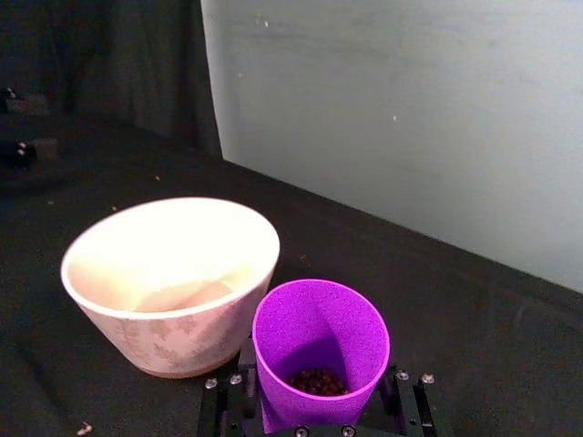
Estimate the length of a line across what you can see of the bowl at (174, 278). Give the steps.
Real size: about 13.0 cm
Edges: (109, 340), (250, 208)
Apparent size = sqrt((250 - 109)^2 + (340 - 208)^2) = 193 px
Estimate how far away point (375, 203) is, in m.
0.783
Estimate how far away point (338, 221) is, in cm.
41.1
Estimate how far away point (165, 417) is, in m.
0.214
